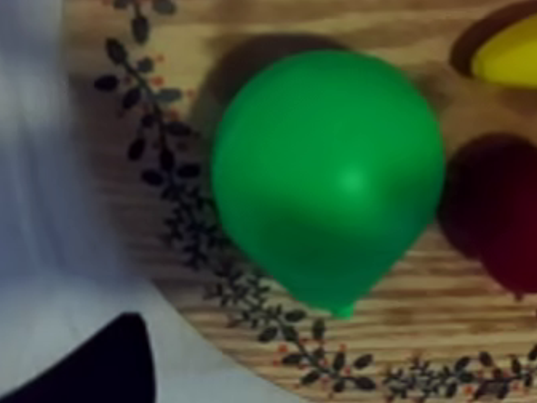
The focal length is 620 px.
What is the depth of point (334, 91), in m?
0.170
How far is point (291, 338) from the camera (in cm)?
23.8
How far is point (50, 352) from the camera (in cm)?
22.4
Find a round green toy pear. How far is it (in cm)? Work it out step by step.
Position in the image: (330, 141)
Endpoints: (249, 255), (406, 77)
Size in the image = √((406 - 249)² + (255 - 77)²) = 237 px
Physical size ≈ 7.1 cm
Depth = focal length · physical size / size in the image = 620 · 7.1 / 237 = 18.6 cm
